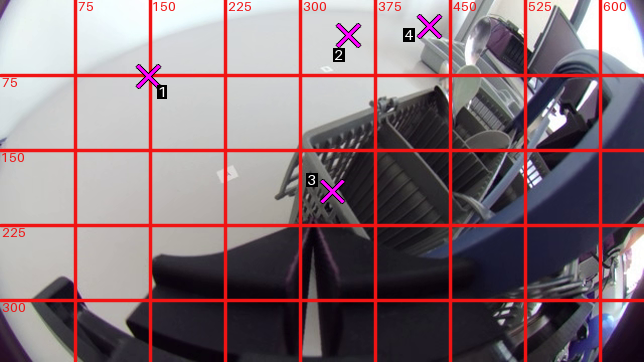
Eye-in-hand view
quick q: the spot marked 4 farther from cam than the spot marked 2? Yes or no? yes
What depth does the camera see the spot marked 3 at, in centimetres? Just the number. 9.0
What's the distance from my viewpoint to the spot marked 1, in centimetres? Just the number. 26.9
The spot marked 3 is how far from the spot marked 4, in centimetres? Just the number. 121.0
